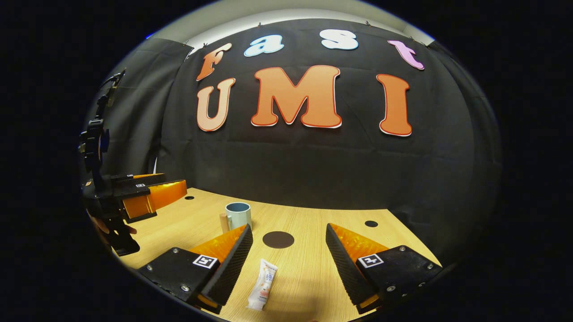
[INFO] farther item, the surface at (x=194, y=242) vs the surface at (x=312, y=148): The surface at (x=312, y=148).
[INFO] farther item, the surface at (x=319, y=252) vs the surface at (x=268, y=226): The surface at (x=268, y=226).
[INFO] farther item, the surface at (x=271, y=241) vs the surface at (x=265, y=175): The surface at (x=265, y=175).
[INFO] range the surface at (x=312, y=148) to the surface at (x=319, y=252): 39.5 cm.
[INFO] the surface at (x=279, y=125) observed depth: 54.4 cm.
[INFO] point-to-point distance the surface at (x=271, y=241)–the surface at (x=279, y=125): 45.8 cm.
